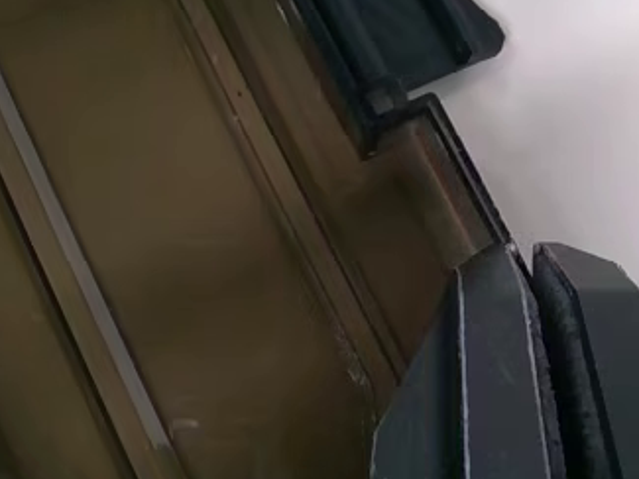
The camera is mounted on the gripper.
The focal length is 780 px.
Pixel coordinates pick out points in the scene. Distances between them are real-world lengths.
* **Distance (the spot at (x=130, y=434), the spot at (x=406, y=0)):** 73 millimetres
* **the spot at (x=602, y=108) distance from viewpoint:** 115 millimetres
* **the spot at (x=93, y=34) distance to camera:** 120 millimetres
